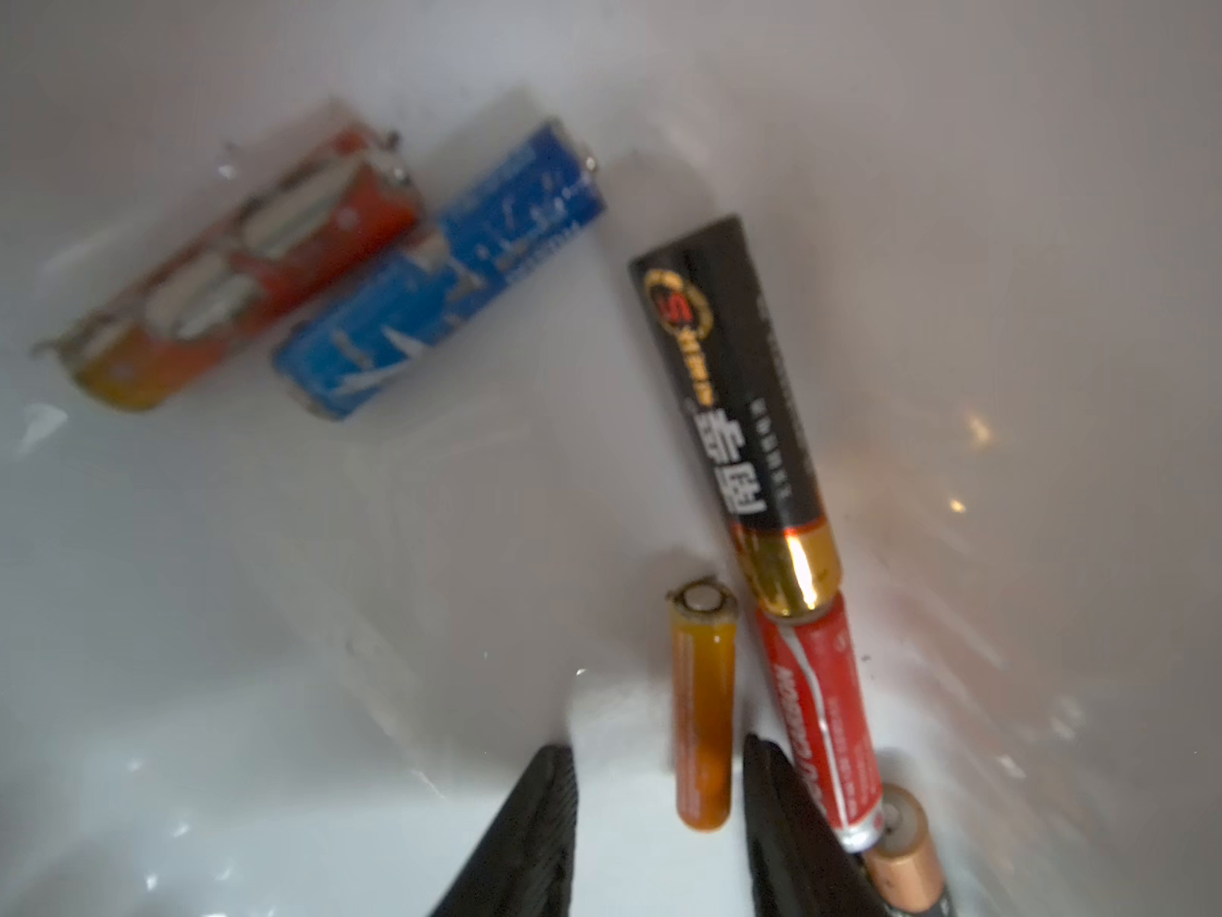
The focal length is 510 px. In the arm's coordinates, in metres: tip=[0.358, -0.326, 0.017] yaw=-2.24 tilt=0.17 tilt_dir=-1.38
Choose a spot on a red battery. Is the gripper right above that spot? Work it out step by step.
Red battery: pixel (819, 715)
Spot straight below the gripper: (662, 766)
Offset right in the picture ≈ 0.025 m
Offset up in the picture ≈ 0.016 m
Picture right, in the arm's axes = (cos(yaw), sin(yaw)) = (cos(-2.24), sin(-2.24)) = (-0.620, -0.784)
Picture up, in the arm's axes = (-sin(yaw), cos(yaw)) = (0.784, -0.620)
Move = offset right × picture right + offset up × picture up = 0.025 × (-0.620, -0.784) + 0.016 × (0.784, -0.620) = (-0.003, -0.030) m
Goal = tip + move = (0.358, -0.326) + (-0.003, -0.030) = (0.355, -0.356) m
Length of the move = √((-0.003)² + (-0.030)²) = 0.030 m
Lined up (within 0.02 m)? 0.030 ≥ 0.02, so no
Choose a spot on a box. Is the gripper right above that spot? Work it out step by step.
Box: pixel (1049, 318)
Spot straight below the gripper: (662, 766)
Offset right in the picture ≈ 0.056 m
Offset up in the picture ≈ 0.075 m
Picture right, in the arm's axes = (cos(yaw), sin(yaw)) = (cos(-2.24), sin(-2.24)) = (-0.620, -0.784)
Picture up, in the arm's axes = (-sin(yaw), cos(yaw)) = (0.784, -0.620)
Move = offset right × picture right + offset up × picture up = 0.056 × (-0.620, -0.784) + 0.075 × (0.784, -0.620) = (0.024, -0.090) m
Goal = tip + move = (0.358, -0.326) + (0.024, -0.090) = (0.382, -0.416) m
Length of the move = √(0.024² + (-0.090)²) = 0.093 m
Lined up (within 0.02 m)? 0.093 ≥ 0.02, so no
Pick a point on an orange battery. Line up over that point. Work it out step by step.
Orange battery: pixel (703, 706)
Spot straight below the gripper: (662, 766)
Offset right in the picture ≈ 0.007 m
Offset up in the picture ≈ 0.016 m
Picture right, in the arm's axes = (cos(yaw), sin(yaw)) = (cos(-2.24), sin(-2.24)) = (-0.620, -0.784)
Picture up, in the arm's axes = (-sin(yaw), cos(yaw)) = (0.784, -0.620)
Move = offset right × picture right + offset up × picture up = 0.007 × (-0.620, -0.784) + 0.016 × (0.784, -0.620) = (0.008, -0.015) m
Goal = tip + move = (0.358, -0.326) + (0.008, -0.015) = (0.366, -0.341) m
Length of the move = √(0.008² + (-0.015)²) = 0.017 m
Lined up before the move (within 0.02 m)? 0.017 < 0.02, so yes
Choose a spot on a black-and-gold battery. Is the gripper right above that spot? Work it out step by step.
Black-and-gold battery: pixel (738, 412)
Spot straight below the gripper: (662, 766)
Offset right in the picture ≈ 0.009 m
Offset up in the picture ≈ 0.064 m
Picture right, in the arm's axes = (cos(yaw), sin(yaw)) = (cos(-2.24), sin(-2.24)) = (-0.620, -0.784)
Picture up, in the arm's axes = (-sin(yaw), cos(yaw)) = (0.784, -0.620)
Move = offset right × picture right + offset up × picture up = 0.009 × (-0.620, -0.784) + 0.064 × (0.784, -0.620) = (0.045, -0.047) m
Goal = tip + move = (0.358, -0.326) + (0.045, -0.047) = (0.403, -0.373) m
Length of the move = √(0.045² + (-0.047)²) = 0.065 m
Lined up (within 0.02 m)? 0.065 ≥ 0.02, so no
